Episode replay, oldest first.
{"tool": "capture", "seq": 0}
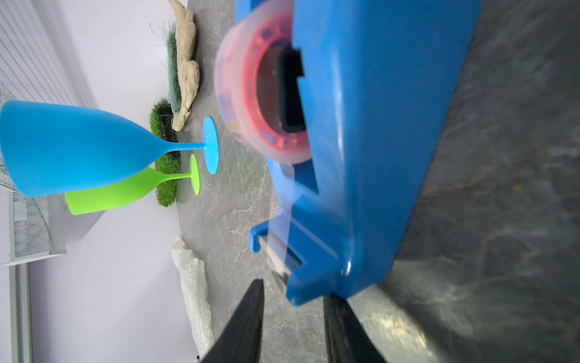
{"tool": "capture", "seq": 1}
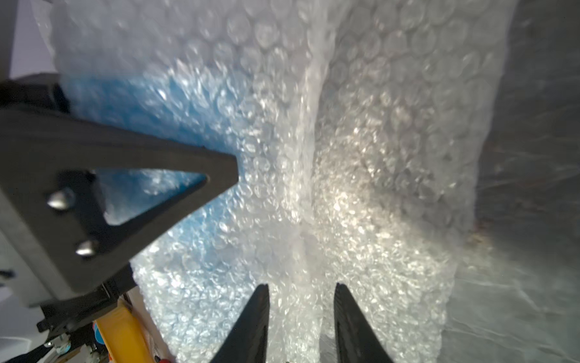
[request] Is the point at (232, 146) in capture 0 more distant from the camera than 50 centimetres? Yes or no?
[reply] no
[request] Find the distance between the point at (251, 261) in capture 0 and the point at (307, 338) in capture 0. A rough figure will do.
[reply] 9 centimetres
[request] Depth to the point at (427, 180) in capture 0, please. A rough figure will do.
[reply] 7 centimetres
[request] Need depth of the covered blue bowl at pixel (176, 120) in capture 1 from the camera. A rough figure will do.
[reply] 10 centimetres
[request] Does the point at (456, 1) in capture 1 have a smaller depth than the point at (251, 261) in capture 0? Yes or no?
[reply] yes
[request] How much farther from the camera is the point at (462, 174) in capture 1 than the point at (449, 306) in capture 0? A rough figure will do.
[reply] 2 centimetres
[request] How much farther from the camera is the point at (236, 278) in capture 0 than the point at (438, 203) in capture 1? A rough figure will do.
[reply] 16 centimetres
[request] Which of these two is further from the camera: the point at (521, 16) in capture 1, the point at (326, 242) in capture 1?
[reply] the point at (326, 242) in capture 1
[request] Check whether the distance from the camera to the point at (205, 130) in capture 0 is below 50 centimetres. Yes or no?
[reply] yes
